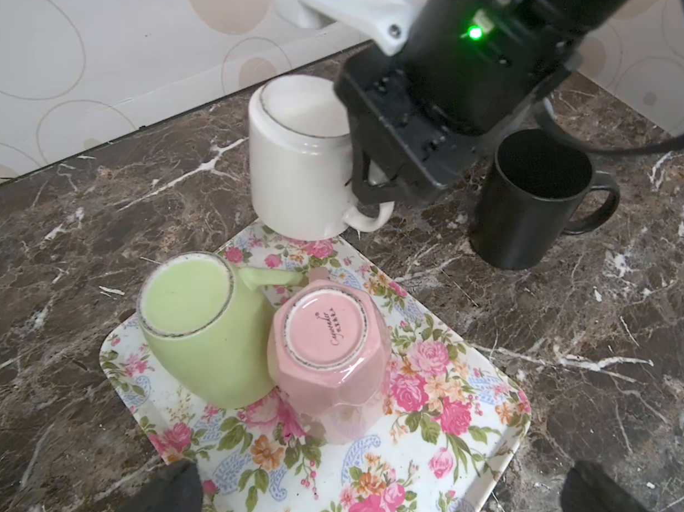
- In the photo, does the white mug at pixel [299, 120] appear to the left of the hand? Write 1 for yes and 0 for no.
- 1
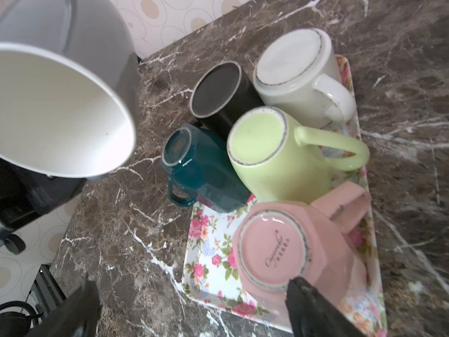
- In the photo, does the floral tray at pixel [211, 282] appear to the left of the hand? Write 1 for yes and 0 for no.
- 0
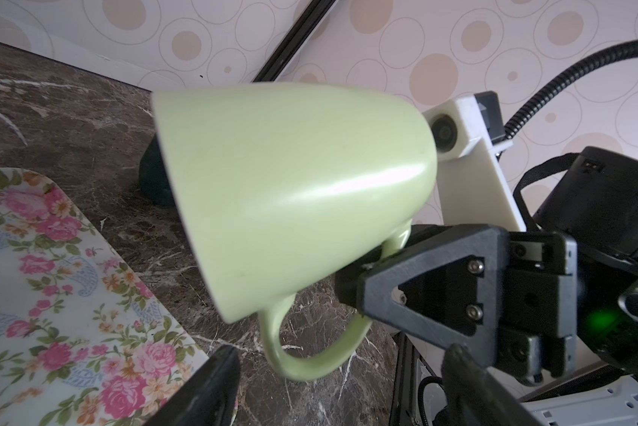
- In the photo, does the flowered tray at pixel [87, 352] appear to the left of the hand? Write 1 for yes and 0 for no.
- 1
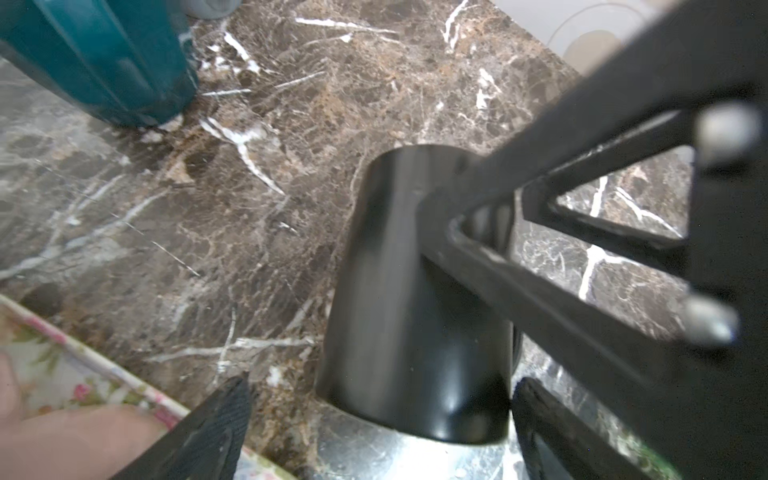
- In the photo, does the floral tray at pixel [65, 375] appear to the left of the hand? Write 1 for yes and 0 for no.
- 1
